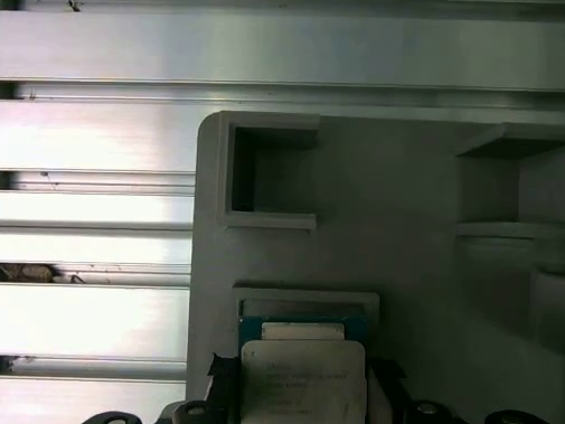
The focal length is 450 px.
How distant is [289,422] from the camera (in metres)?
0.151

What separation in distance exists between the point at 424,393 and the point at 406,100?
0.124 meters

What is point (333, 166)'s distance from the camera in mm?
185

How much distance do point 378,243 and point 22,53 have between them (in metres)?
0.175

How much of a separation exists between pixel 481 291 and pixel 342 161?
7.9 centimetres

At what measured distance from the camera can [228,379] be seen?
137 mm

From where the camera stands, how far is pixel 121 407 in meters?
0.189

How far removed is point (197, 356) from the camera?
182mm

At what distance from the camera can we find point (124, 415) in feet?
0.352

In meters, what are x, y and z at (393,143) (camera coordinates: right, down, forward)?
(0.046, -0.028, 0.185)

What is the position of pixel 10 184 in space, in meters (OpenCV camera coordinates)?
(-0.120, -0.012, 0.193)

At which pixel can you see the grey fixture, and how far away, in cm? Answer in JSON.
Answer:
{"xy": [413, 223], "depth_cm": 18.4}

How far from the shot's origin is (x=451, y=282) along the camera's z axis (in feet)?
0.604

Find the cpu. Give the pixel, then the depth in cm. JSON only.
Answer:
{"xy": [304, 385], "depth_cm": 15.1}

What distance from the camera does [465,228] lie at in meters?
0.175

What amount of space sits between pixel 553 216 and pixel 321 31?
11.9cm
